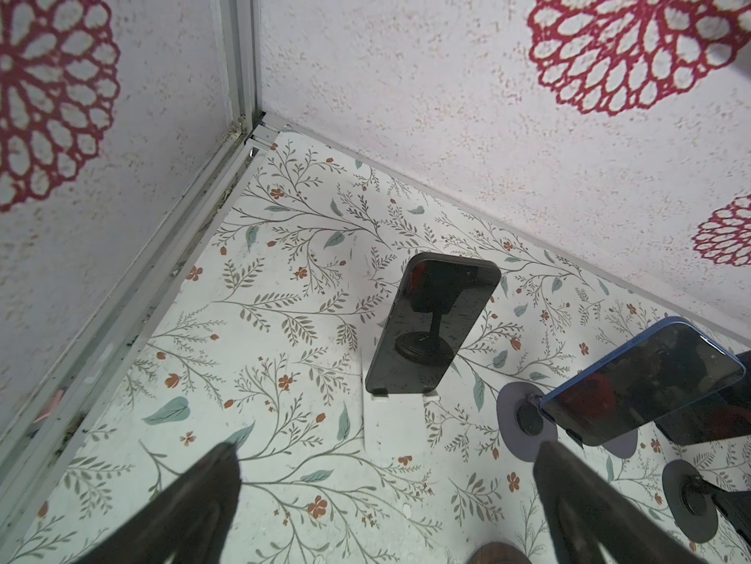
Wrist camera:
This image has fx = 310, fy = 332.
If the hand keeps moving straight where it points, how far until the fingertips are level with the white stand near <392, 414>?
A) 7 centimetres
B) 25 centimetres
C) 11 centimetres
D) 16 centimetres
D
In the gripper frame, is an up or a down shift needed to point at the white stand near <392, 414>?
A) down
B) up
A
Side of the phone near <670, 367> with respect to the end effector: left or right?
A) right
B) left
A
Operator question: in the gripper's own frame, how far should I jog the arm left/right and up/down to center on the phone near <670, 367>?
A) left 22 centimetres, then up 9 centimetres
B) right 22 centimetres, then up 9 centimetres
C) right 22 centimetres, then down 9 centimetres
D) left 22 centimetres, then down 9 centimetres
C
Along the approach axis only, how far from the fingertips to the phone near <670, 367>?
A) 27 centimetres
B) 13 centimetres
B
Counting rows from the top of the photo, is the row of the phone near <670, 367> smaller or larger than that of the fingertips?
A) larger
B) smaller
B
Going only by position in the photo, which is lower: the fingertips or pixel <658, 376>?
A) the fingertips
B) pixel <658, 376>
A
